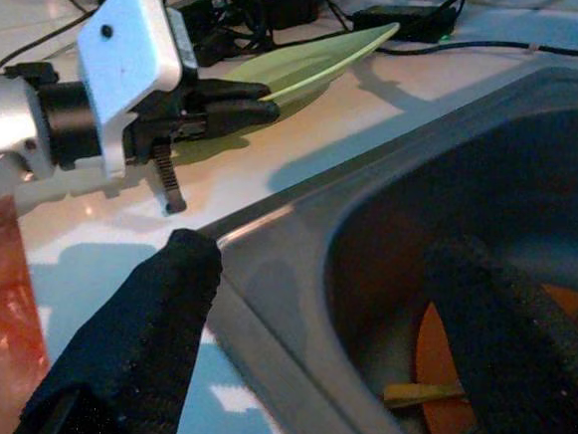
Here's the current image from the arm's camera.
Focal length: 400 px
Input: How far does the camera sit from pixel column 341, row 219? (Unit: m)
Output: 0.242 m
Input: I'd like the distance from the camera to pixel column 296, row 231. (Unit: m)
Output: 0.232 m
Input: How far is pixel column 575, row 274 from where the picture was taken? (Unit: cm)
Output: 37.1 cm
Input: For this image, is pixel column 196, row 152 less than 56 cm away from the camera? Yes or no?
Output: yes
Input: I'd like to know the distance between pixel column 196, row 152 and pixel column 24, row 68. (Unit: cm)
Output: 13.2 cm
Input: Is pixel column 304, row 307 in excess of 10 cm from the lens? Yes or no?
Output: yes
